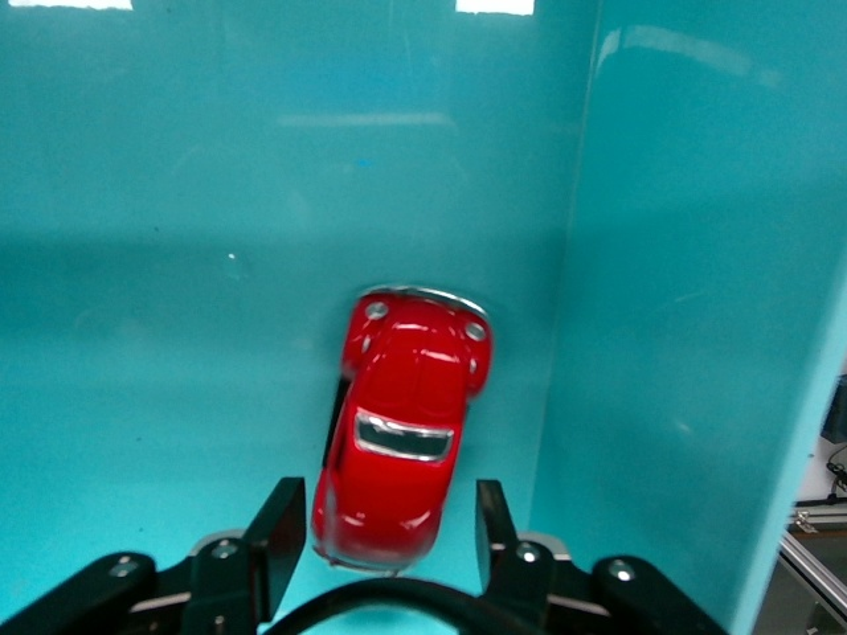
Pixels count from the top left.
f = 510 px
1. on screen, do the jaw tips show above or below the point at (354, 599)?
Above.
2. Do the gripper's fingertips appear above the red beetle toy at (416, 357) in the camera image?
No.
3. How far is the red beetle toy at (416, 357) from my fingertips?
About 4.9cm.
